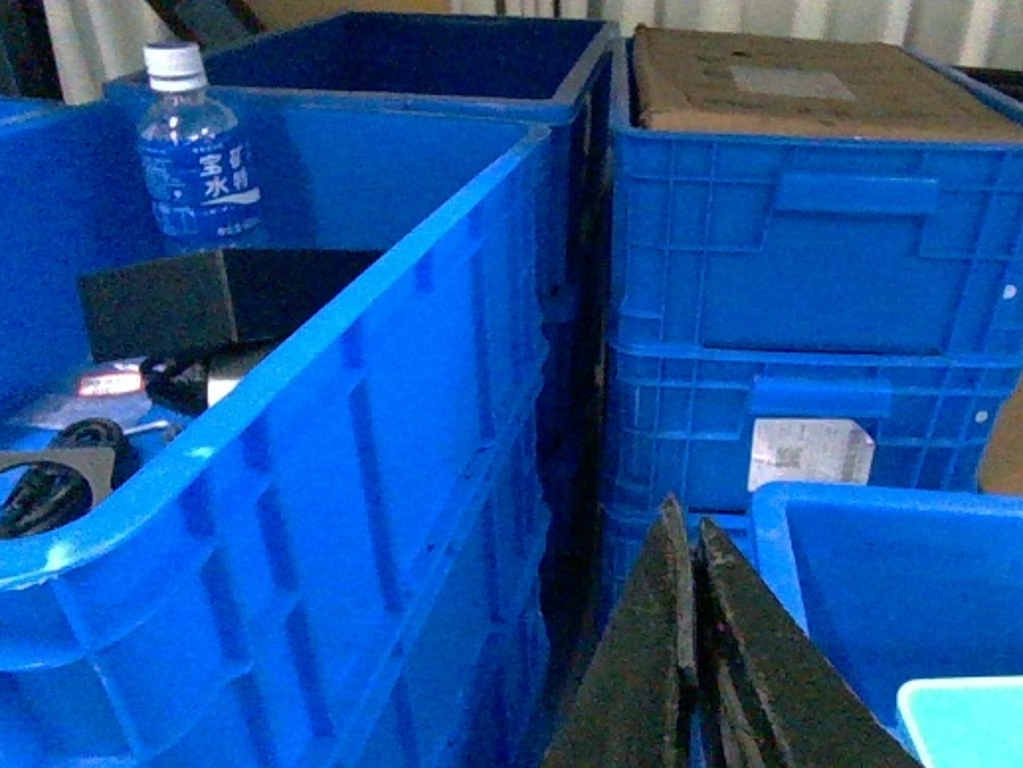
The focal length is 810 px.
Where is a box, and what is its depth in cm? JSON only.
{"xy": [715, 84], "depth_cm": 66.0}
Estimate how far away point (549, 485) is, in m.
0.680
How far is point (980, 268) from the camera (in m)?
0.560
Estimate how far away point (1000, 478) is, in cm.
69.1
